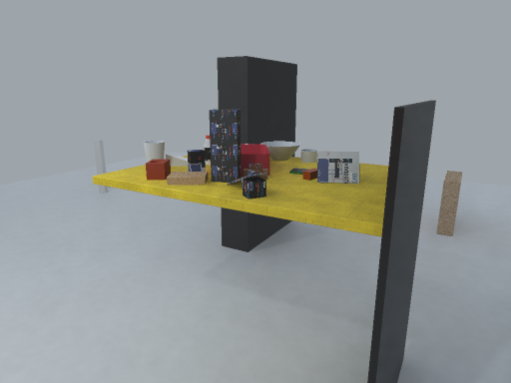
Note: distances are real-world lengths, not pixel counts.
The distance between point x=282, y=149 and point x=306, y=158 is 0.112 meters.
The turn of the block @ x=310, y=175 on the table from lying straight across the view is 50 degrees.
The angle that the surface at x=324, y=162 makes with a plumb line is 25 degrees.
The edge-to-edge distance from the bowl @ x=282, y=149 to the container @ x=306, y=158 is 0.016 meters.
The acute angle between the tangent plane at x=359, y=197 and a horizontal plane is 0 degrees.
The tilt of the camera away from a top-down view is 75 degrees.
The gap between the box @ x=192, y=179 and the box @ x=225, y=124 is 0.015 meters.
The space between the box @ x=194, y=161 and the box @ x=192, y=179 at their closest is 0.024 meters.
